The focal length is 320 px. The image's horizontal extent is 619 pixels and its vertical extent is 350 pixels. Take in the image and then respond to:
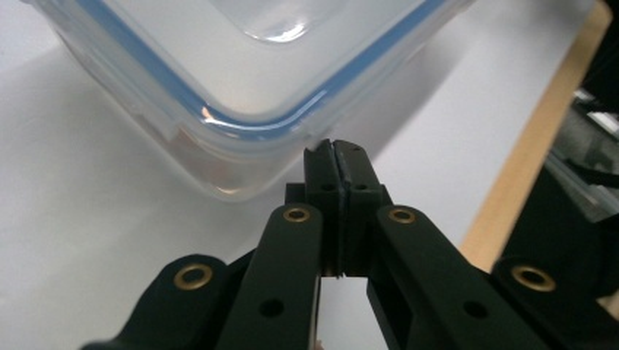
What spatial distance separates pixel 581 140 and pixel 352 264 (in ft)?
5.69

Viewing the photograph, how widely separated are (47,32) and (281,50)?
10.6 cm

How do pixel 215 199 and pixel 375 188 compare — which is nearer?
pixel 375 188

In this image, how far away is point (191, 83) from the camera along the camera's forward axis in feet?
0.24

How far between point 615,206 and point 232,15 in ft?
5.13

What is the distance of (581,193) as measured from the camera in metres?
1.23

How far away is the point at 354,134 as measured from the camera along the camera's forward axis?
0.541 feet

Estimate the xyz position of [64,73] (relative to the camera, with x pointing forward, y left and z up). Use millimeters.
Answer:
(134, 105, 43)

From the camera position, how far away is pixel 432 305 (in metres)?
0.05

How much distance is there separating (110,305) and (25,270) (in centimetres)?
2.9

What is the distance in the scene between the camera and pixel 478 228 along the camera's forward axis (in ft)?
0.60

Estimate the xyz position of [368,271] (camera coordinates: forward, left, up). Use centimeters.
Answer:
(8.7, -1.6, -2.7)

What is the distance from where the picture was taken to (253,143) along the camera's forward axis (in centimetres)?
7.1

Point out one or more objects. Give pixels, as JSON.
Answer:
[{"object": "clear plastic food container", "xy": [240, 66]}]

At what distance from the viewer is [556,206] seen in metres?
0.33

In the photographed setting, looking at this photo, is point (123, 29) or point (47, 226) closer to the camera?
point (123, 29)

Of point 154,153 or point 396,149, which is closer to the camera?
point 154,153

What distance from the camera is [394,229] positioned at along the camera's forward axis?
7.3 centimetres
